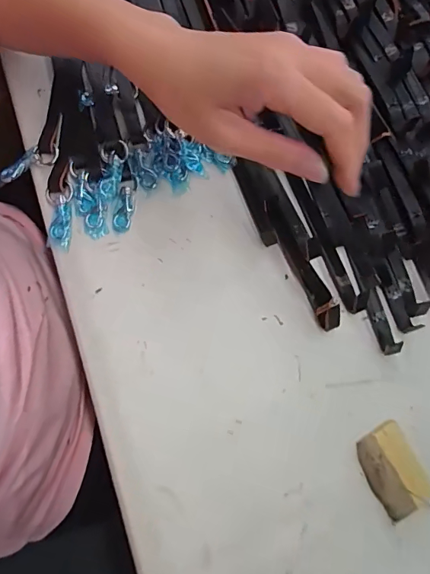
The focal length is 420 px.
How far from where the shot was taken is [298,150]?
22.4cm

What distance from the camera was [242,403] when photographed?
0.335 meters

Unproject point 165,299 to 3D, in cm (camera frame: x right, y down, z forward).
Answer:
(-4.0, 0.7, 34.5)

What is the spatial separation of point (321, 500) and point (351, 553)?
0.036 m

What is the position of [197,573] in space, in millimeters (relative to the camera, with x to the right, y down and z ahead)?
(-12, 182, 314)

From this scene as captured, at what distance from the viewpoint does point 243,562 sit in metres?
0.318

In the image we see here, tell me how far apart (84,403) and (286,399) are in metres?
0.211

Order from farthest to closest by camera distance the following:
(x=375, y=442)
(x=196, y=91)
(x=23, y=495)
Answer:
1. (x=23, y=495)
2. (x=375, y=442)
3. (x=196, y=91)

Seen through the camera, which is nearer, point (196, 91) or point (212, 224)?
point (196, 91)

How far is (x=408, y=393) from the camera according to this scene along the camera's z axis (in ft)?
1.135

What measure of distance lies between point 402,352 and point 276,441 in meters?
0.120

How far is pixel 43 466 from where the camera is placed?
409mm

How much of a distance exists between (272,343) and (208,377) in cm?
5.6

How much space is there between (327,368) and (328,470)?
69 mm

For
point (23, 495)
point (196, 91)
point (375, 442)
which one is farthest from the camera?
point (23, 495)

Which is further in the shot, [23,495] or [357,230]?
[23,495]

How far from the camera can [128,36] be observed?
0.237 m

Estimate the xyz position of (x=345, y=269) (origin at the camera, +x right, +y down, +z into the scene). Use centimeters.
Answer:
(10.8, -1.7, 35.2)

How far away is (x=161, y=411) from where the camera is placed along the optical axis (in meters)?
0.328

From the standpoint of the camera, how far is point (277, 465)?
1.080 ft

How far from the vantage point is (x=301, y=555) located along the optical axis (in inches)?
12.68

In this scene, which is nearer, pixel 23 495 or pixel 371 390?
pixel 371 390

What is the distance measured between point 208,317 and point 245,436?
8.9 centimetres
